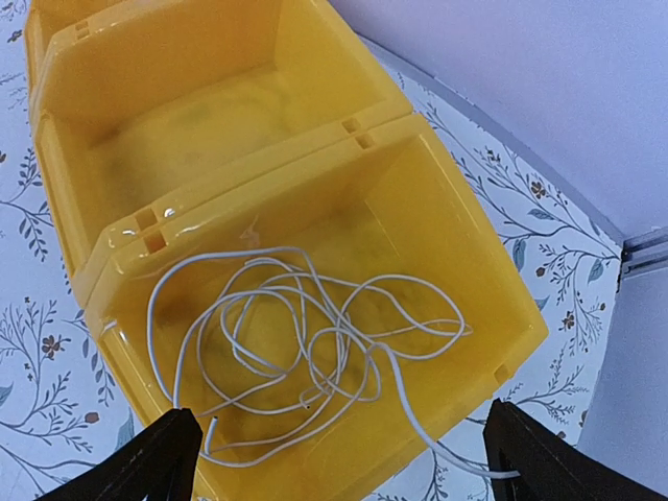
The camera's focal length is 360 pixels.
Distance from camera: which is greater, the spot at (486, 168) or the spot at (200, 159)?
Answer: The spot at (486, 168).
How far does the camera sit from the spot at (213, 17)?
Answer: 16.3 cm.
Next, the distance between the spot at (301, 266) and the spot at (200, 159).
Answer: 8.9 cm.
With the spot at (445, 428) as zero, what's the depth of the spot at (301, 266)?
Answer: 7.6 cm.
